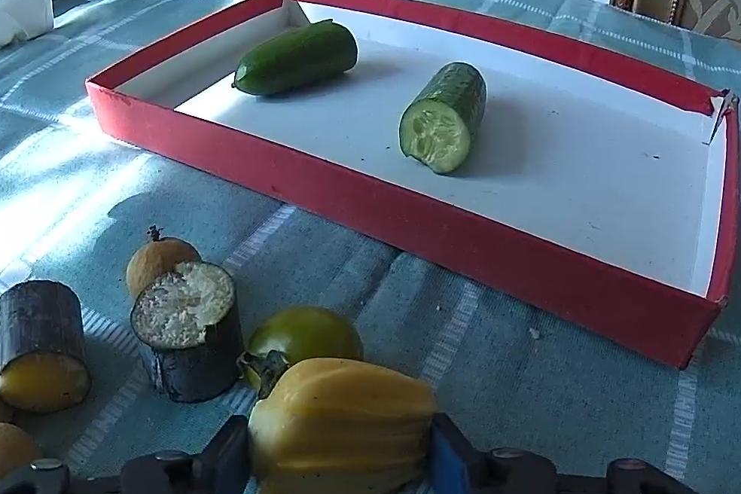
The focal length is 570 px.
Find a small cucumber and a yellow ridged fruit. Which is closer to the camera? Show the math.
Small cucumber: pixel (306, 55), depth ~ 29.2 cm
Yellow ridged fruit: pixel (340, 429), depth ~ 12.1 cm
Depths: 12.1 < 29.2
Answer: yellow ridged fruit
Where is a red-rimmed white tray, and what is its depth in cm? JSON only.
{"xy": [591, 201], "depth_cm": 23.7}
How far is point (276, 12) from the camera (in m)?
0.372
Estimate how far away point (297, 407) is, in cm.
11.9
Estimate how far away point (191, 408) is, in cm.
17.7
